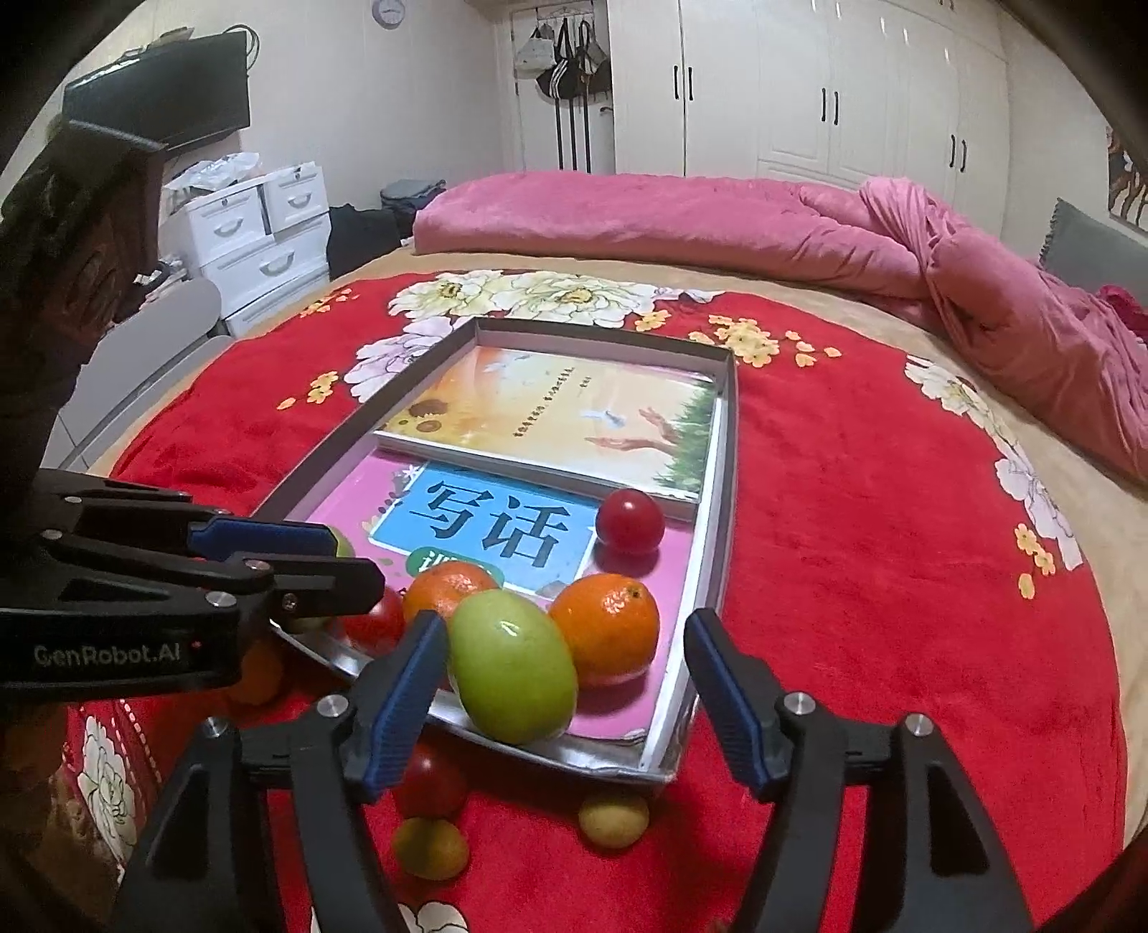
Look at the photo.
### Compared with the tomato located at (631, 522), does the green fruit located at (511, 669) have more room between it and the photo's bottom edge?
No.

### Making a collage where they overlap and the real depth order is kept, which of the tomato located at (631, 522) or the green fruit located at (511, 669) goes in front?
The green fruit.

